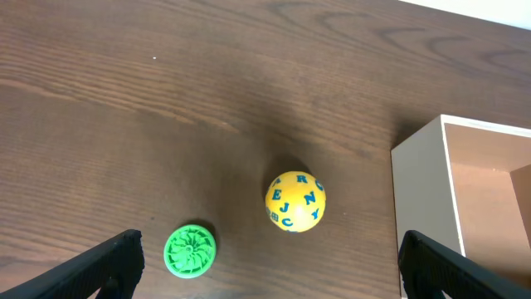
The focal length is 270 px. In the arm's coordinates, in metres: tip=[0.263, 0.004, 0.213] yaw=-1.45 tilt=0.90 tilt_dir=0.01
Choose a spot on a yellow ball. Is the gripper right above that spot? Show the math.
Yellow ball: pixel (295, 198)
Where the gripper would land: (237, 265)
Gap right in the image ~ 0.052 m
Gap up in the image ~ 0.061 m
Image right, in the arm's axes = (cos(yaw), sin(yaw)) = (cos(-1.45), sin(-1.45)) = (0.121, -0.993)
Image up, in the arm's axes = (-sin(yaw), cos(yaw)) = (0.993, 0.121)
Move = gap right * image right + gap up * image up = 0.052 * (0.121, -0.993) + 0.061 * (0.993, 0.121) = (0.067, -0.044) m
Goal = tip + move = (0.263, 0.004) + (0.067, -0.044) = (0.330, -0.040) m
Length of the move = sqrt(0.067**2 + (-0.044)**2) = 0.080 m
Lined up (within 0.02 m)? 0.080 >= 0.02, so no
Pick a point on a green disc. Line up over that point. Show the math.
Green disc: pixel (191, 243)
Where the gripper would land: (237, 265)
Gap right in the image ~ -0.050 m
Gap up in the image ~ 0.020 m
Image right, in the arm's axes = (cos(yaw), sin(yaw)) = (cos(-1.45), sin(-1.45)) = (0.121, -0.993)
Image up, in the arm's axes = (-sin(yaw), cos(yaw)) = (0.993, 0.121)
Move = gap right * image right + gap up * image up = -0.050 * (0.121, -0.993) + 0.020 * (0.993, 0.121) = (0.014, 0.052) m
Goal = tip + move = (0.263, 0.004) + (0.014, 0.052) = (0.277, 0.056) m
Length of the move = sqrt(0.014**2 + 0.052**2) = 0.054 m
Lined up already (within 0.02 m)? 0.054 >= 0.02, so no
